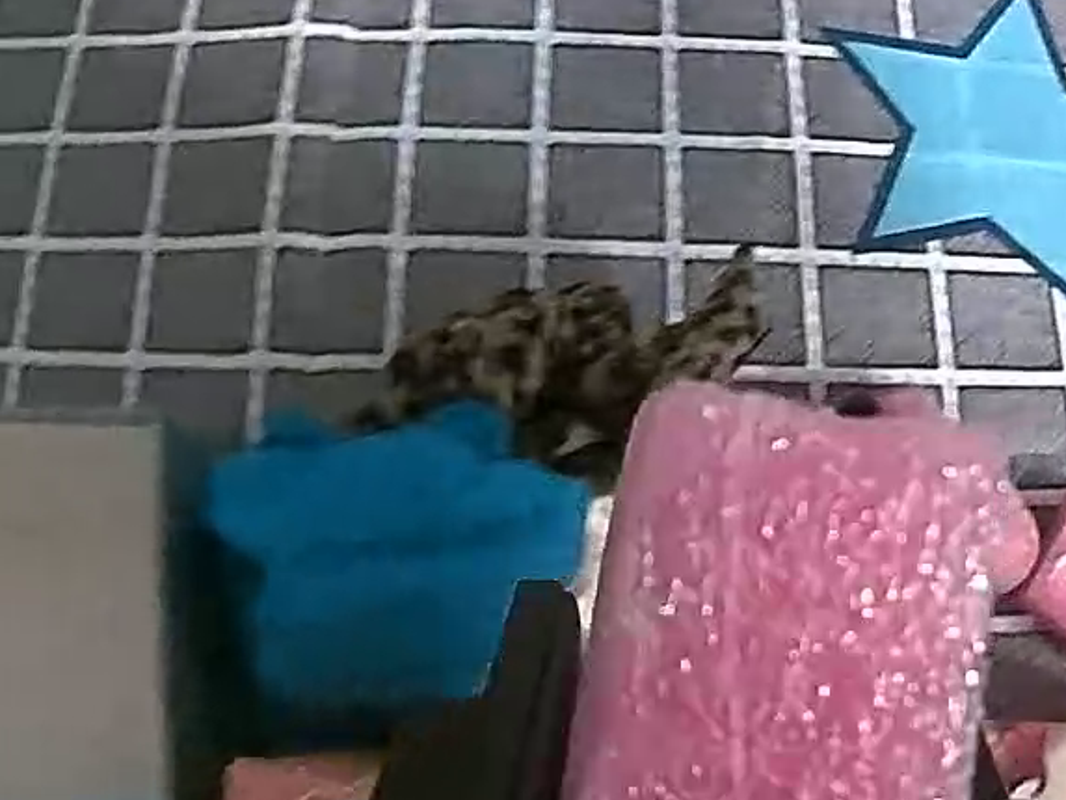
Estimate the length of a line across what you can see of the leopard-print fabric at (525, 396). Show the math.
Physical size ≈ 9.9 cm
Opposite edges: (367, 420), (743, 363)
Apparent size = sqrt((743 - 367)^2 + (420 - 363)^2) = 380 px
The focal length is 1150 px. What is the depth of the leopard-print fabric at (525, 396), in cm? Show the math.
Depth = focal length * physical size / apparent size = 1150 * 9.9 / 380 = 30.0 cm
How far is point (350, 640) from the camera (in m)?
0.23
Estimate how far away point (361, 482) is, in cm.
23.1
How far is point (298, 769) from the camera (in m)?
0.16
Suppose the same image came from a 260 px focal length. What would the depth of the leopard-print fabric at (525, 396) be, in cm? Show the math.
Depth = focal length * physical size / apparent size = 260 * 9.9 / 380 = 6.8 cm
